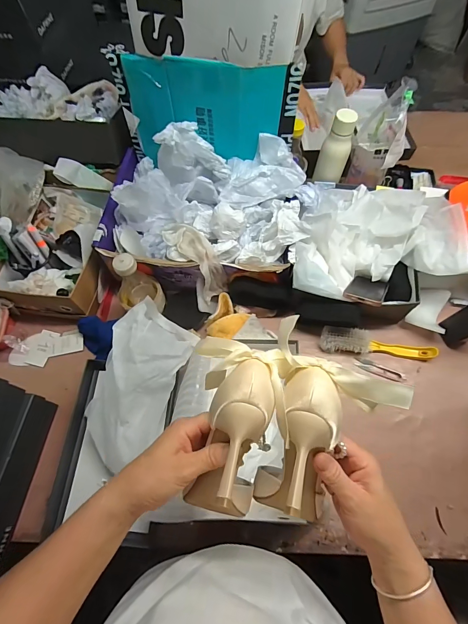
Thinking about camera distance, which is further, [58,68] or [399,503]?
[58,68]

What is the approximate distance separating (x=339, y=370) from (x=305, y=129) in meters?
0.819

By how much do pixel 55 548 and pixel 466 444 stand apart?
0.688 metres

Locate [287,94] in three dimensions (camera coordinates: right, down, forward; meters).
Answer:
(0.101, -0.409, 0.605)

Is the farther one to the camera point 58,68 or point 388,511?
point 58,68

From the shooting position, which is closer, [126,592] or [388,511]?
[388,511]

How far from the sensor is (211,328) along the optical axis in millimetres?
683

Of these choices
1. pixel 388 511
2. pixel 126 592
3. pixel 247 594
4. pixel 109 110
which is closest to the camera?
pixel 388 511

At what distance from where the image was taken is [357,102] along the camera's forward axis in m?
1.059

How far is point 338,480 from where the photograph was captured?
12.15 inches

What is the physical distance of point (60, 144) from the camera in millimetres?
758

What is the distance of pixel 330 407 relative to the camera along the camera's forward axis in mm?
300

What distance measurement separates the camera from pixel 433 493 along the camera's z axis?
1.887 ft

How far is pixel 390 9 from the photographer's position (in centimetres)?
169.3

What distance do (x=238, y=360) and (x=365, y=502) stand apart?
17.9 cm

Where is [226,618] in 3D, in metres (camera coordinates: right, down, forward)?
(-0.007, 0.279, 0.292)

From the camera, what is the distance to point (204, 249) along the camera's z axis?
61.3 cm

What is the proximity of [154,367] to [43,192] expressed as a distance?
0.549 m

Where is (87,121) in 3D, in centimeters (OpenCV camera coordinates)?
(-33.7, -44.0, 74.1)

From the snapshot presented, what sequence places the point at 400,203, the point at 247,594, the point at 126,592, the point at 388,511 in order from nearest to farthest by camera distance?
the point at 388,511 < the point at 247,594 < the point at 126,592 < the point at 400,203

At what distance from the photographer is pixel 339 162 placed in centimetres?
74.9

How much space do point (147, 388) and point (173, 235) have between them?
0.297m

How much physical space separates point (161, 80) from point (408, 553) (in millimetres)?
797
